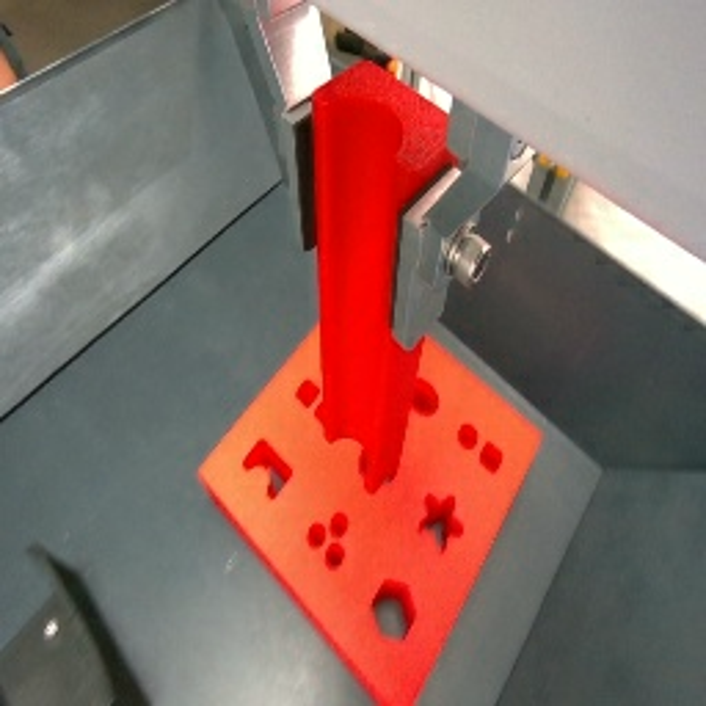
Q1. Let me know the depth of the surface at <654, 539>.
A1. Estimated at 0.36 meters.

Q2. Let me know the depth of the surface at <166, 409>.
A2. Estimated at 0.47 meters.

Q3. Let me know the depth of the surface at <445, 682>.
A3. Estimated at 0.36 meters.

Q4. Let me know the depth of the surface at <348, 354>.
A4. Estimated at 0.19 meters.

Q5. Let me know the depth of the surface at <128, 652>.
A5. Estimated at 0.37 meters.

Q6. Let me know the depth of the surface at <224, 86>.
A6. Estimated at 0.58 meters.

